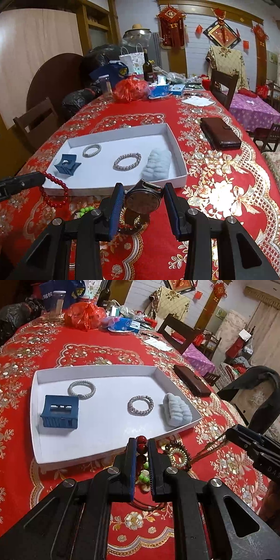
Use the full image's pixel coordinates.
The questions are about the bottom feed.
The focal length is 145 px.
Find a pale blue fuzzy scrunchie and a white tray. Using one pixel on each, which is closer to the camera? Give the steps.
Pale blue fuzzy scrunchie: pixel (176, 410), depth: about 29.9 cm
White tray: pixel (100, 434), depth: about 23.9 cm
Comparison: 23.9 < 29.9
Closer: white tray
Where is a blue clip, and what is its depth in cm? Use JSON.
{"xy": [59, 415], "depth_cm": 20.0}
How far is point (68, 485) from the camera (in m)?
0.060
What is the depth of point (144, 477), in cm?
20.2
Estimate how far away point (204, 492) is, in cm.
6.2
